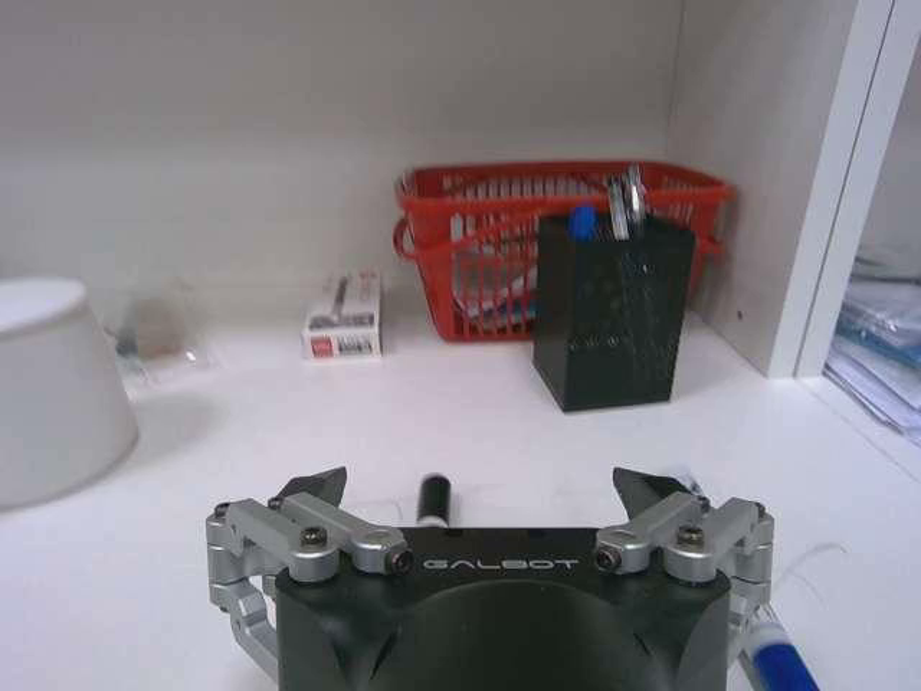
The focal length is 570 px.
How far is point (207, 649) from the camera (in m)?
0.211
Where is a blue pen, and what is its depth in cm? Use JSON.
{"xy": [777, 667], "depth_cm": 18.4}
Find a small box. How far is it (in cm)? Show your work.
Pixel: (347, 311)
Endpoints: (307, 315), (380, 315)
Span in pixels = 380 - 307 = 73 px
True span: about 5.8 cm
Depth = focal length * true span / span in pixels = 570 * 5.8 / 73 = 45.3 cm
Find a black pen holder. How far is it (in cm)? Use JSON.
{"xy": [615, 308], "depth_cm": 32.5}
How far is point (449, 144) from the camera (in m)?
0.537
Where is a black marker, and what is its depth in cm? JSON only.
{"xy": [433, 498], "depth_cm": 26.1}
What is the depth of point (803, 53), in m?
0.333
